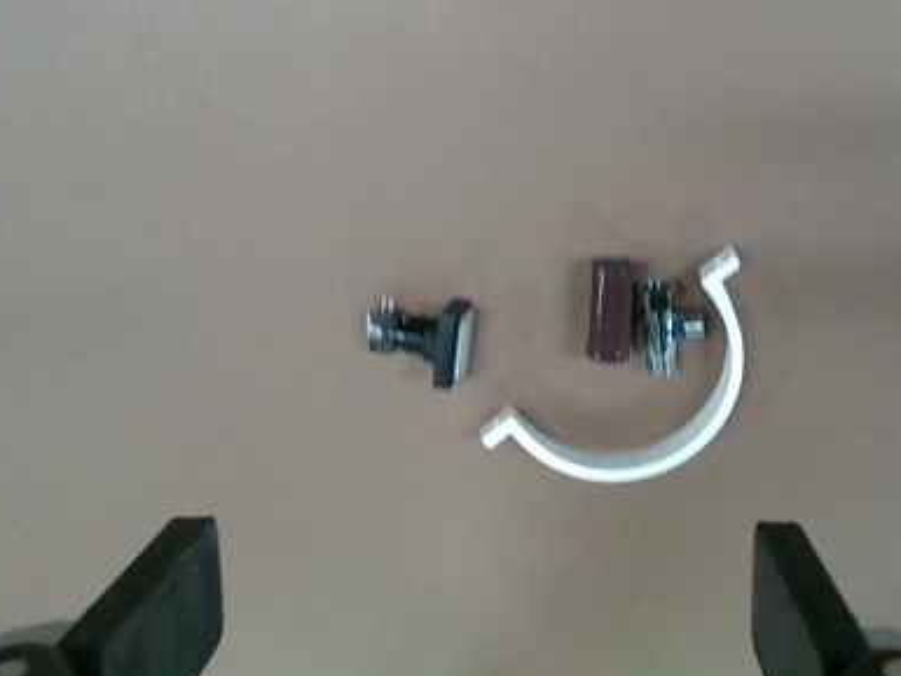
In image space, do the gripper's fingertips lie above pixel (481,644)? yes
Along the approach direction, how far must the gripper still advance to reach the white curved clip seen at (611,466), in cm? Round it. about 41 cm
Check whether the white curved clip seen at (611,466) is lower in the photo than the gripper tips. no
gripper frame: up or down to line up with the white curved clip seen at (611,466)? down
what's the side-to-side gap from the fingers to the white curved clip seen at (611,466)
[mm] right by 54 mm
